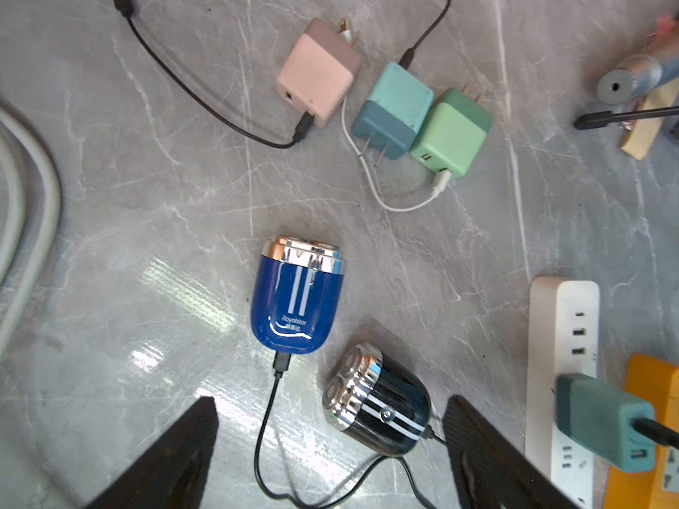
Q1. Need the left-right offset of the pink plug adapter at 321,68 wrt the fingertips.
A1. Left: 0.8 cm.

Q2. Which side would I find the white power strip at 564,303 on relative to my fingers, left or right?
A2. Right.

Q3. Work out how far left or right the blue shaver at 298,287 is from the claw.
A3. Left: 2.2 cm.

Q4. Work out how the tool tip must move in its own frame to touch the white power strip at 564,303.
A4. Right: 17.8 cm / down: 4.5 cm / forward: 11.6 cm.

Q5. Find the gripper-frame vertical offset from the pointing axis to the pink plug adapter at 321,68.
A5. Up: 10.3 cm.

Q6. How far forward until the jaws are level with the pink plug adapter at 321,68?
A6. 14.9 cm.

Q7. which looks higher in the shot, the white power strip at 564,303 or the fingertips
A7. The white power strip at 564,303.

